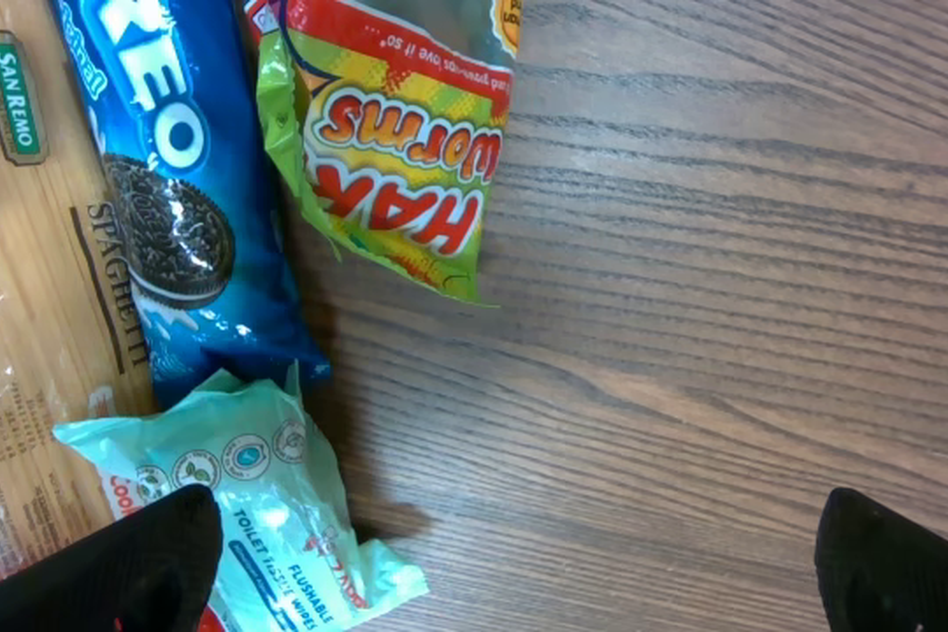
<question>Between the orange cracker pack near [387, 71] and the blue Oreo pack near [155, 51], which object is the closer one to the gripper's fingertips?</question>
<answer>orange cracker pack</answer>
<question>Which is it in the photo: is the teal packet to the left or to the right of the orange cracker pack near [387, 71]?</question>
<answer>left</answer>
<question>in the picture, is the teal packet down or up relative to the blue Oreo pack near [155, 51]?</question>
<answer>down</answer>
